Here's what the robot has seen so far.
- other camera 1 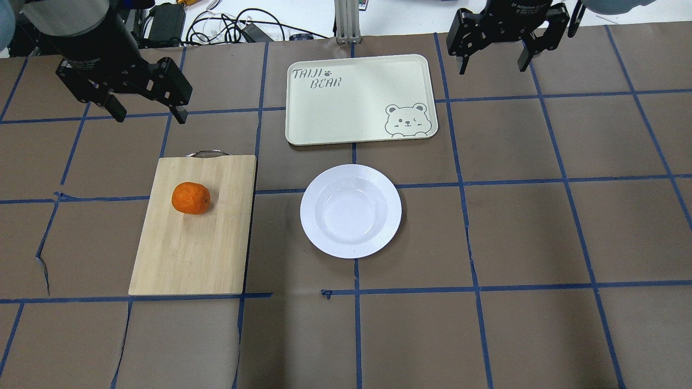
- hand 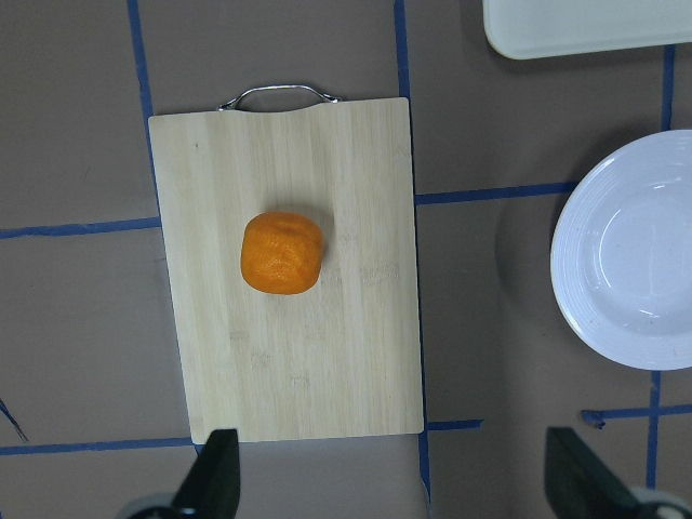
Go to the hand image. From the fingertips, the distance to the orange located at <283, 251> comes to 275 millimetres.
